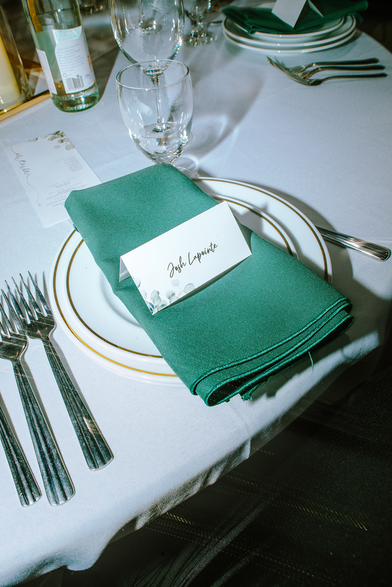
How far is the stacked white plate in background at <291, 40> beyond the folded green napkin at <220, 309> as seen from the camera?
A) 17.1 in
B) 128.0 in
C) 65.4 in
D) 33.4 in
A
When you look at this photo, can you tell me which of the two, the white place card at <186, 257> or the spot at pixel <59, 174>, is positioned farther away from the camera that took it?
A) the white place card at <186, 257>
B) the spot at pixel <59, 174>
B
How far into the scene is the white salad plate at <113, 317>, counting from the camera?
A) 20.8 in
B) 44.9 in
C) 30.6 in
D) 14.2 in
D
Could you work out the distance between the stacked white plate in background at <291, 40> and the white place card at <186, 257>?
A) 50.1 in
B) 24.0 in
B
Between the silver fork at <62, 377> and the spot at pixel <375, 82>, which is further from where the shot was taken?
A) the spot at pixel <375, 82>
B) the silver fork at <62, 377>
A
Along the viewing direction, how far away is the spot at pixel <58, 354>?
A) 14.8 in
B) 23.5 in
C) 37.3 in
A
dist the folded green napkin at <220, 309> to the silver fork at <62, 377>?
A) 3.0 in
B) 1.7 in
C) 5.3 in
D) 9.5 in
C
